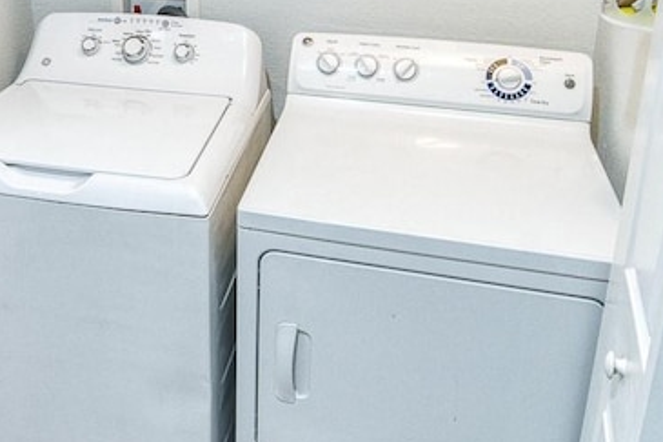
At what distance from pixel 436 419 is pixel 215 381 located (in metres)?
0.42

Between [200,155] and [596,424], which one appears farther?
[200,155]

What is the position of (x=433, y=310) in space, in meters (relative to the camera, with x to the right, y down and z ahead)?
(0.17, 0.15, 1.51)

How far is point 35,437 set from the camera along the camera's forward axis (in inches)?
71.2

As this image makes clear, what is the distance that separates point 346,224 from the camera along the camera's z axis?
4.88 ft

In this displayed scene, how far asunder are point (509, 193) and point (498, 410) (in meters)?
0.38

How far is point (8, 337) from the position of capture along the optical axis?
1718mm

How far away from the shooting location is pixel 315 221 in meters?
1.50

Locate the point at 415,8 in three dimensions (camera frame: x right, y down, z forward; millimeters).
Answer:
(187, -479, 2084)

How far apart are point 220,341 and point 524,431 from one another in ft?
1.89

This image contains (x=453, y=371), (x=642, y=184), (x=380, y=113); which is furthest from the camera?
(x=380, y=113)

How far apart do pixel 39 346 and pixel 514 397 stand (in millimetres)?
888

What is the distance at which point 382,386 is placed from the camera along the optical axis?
1.59 meters

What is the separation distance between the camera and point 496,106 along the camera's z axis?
76.1 inches

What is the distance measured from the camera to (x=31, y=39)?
222 centimetres

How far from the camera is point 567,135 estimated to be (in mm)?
1887

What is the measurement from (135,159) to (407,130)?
580mm

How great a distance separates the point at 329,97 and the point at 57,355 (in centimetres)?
79

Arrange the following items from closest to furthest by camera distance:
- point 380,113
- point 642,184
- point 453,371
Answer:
point 642,184 < point 453,371 < point 380,113

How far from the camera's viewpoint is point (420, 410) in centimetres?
159

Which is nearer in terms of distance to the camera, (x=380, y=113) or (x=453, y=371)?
(x=453, y=371)

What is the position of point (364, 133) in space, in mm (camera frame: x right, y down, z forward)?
(65, -176, 1853)
